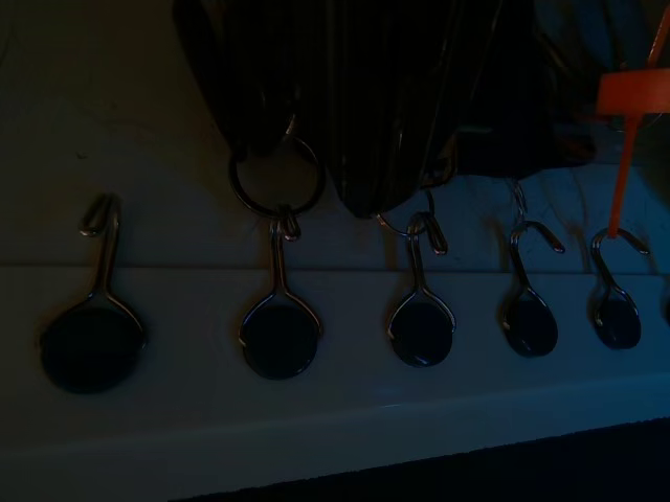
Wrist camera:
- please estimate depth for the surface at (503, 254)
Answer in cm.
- About 14.6 centimeters.
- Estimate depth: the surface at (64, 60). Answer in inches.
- Depth: 4.2 inches.
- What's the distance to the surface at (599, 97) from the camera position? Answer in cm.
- Its depth is about 15.2 centimeters.
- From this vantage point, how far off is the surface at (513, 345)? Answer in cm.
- Approximately 13.6 centimeters.
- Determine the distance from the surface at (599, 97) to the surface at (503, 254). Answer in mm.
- Just about 70 millimeters.
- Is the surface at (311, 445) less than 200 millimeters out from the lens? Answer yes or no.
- Yes
